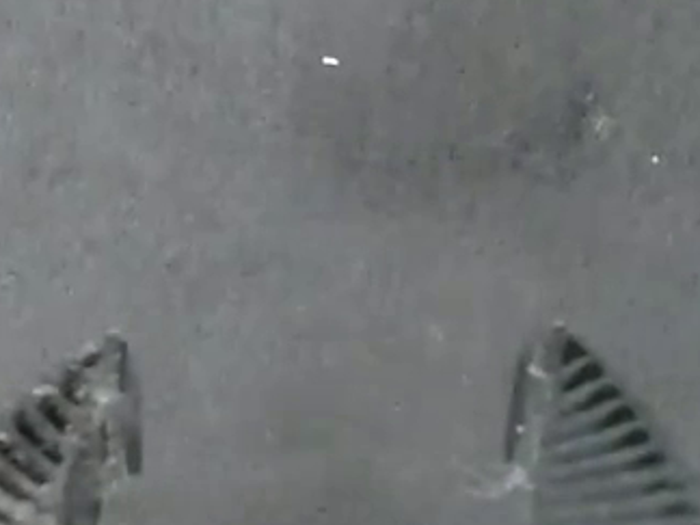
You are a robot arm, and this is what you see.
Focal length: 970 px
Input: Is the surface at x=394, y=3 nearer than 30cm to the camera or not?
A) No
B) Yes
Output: B
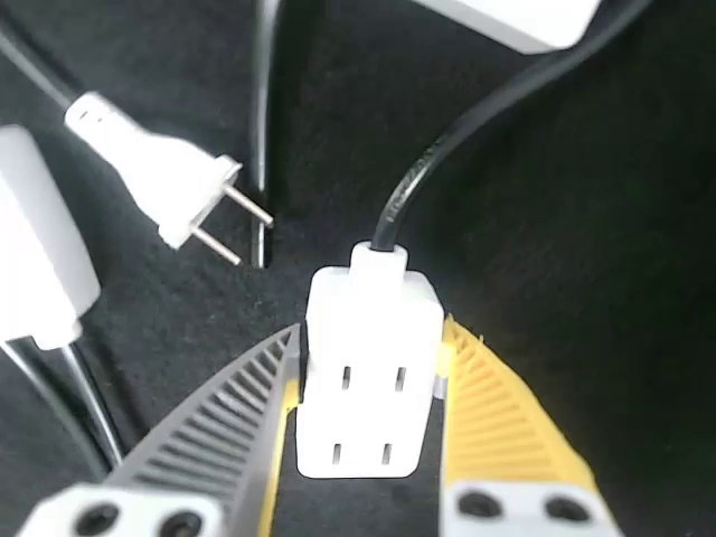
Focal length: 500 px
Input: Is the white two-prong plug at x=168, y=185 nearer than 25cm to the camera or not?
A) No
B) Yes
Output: B
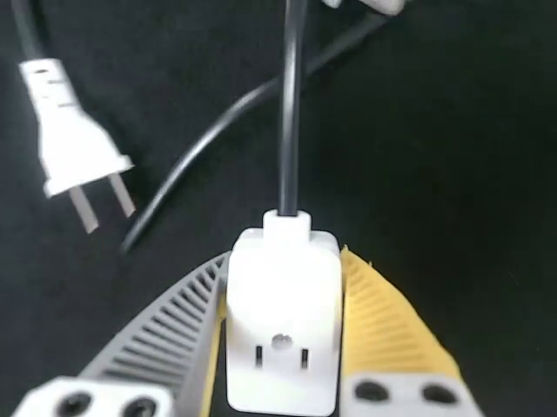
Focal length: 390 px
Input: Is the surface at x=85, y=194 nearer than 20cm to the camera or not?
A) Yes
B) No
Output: A
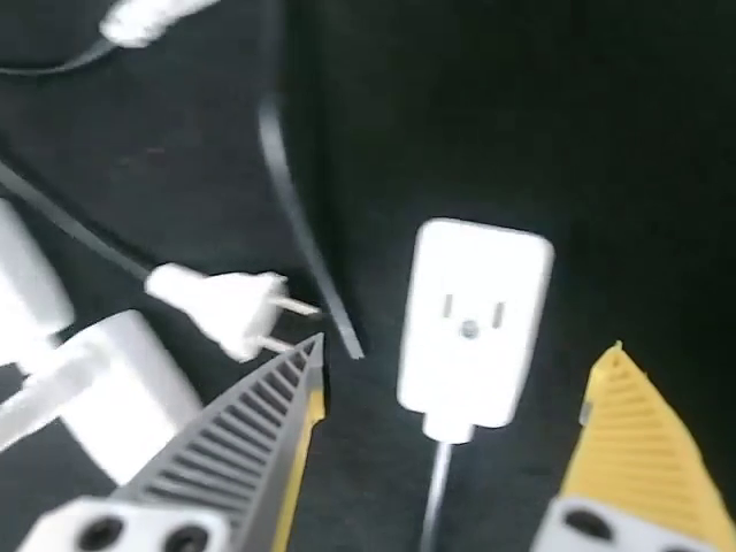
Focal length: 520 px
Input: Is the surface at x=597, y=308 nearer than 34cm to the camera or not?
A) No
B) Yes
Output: B
